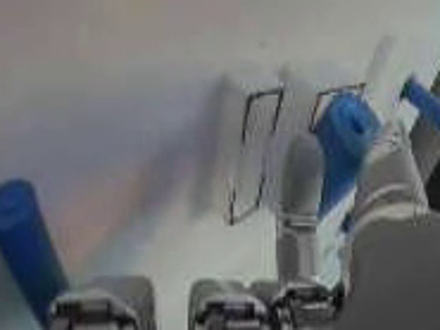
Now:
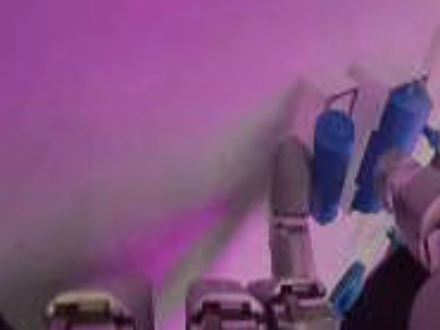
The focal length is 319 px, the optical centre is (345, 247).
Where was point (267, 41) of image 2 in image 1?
[185, 31]
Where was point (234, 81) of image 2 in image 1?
[149, 70]
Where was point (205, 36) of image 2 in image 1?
[119, 20]
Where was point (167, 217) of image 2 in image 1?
[80, 205]
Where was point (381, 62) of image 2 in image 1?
[310, 64]
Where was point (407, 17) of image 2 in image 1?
[346, 25]
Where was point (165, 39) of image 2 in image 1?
[77, 18]
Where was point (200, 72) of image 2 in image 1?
[114, 56]
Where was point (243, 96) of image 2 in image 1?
[160, 86]
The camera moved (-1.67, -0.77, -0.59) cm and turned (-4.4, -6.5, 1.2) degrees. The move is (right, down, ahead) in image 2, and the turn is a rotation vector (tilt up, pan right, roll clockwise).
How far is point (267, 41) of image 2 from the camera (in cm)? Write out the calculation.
Same point in image 1: (185, 31)
Lens distortion: too large to triangulate
Estimated depth ≈ 8.9 cm
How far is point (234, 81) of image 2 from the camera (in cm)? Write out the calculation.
Same point in image 1: (149, 70)
Lens distortion: too large to triangulate
Estimated depth ≈ 8.9 cm
